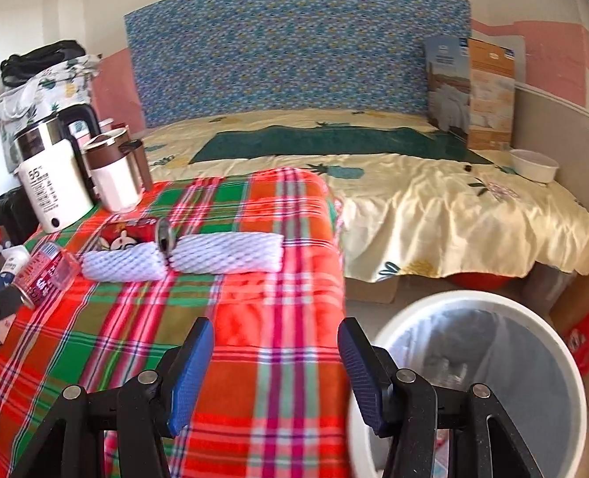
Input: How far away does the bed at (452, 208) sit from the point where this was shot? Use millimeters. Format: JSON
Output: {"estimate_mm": 535}
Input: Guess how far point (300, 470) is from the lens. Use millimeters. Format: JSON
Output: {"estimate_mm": 117}
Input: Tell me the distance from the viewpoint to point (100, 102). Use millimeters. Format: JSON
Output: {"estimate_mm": 1225}
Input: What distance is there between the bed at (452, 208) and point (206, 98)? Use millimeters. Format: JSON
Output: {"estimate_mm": 1359}
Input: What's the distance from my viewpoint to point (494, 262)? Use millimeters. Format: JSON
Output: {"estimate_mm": 554}
